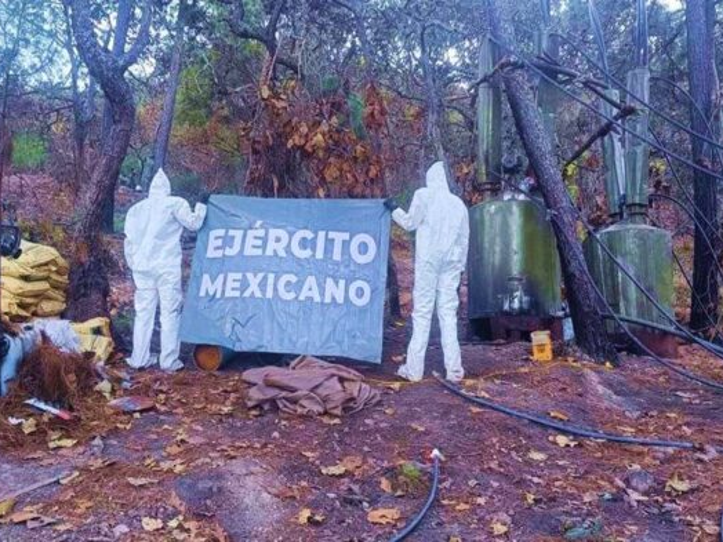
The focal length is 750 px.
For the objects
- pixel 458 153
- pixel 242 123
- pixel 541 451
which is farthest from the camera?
pixel 458 153

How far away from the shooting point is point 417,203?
6092mm

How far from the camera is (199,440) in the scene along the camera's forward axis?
466 centimetres

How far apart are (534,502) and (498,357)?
9.86 ft

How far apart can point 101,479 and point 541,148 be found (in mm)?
4804

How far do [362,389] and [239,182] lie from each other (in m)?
5.95

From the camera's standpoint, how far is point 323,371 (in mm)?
5446

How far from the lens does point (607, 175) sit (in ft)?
28.1

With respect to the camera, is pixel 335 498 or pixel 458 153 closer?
pixel 335 498

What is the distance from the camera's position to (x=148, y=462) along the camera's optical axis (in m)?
4.31

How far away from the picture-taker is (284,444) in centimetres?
465

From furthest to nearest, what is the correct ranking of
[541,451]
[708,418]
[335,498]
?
[708,418] → [541,451] → [335,498]

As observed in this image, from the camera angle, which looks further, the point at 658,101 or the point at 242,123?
the point at 658,101

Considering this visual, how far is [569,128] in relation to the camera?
12.3 meters

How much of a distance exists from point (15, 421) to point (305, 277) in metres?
2.62

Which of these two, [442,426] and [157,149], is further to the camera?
[157,149]

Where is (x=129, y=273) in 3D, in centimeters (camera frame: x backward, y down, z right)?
(-1058, 4, -335)

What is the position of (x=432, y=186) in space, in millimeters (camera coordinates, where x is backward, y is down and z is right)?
(-6119, -685, 575)

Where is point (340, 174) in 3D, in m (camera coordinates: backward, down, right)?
(-8.18, -1.06, -0.24)

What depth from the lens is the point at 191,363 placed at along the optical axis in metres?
6.60

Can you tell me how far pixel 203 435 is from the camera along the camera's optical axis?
15.6ft

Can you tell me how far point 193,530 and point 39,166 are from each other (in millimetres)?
15703

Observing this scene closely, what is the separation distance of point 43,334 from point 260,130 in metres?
3.76
